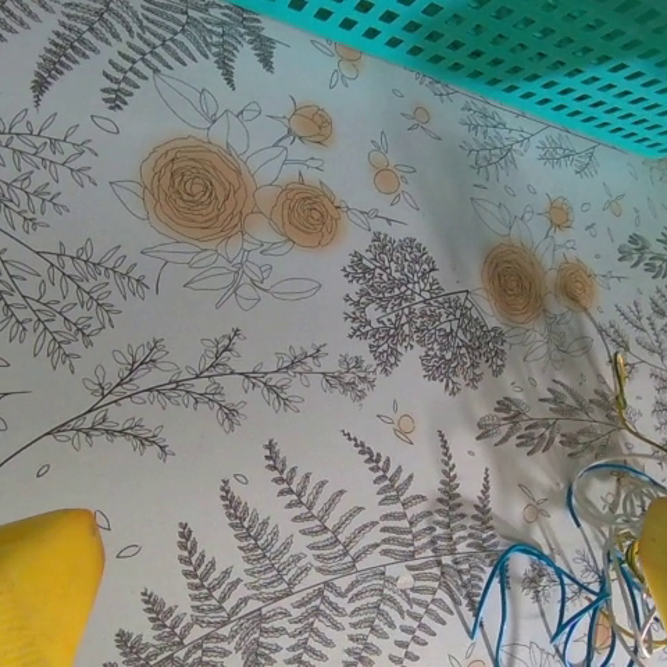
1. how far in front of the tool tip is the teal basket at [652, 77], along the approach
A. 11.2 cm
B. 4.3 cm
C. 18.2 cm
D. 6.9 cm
C. 18.2 cm
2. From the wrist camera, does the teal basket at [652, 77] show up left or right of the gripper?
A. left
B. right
B. right
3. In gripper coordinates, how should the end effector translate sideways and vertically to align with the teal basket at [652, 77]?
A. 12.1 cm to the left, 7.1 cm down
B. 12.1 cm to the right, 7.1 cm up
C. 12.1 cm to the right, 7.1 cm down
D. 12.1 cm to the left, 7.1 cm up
B. 12.1 cm to the right, 7.1 cm up
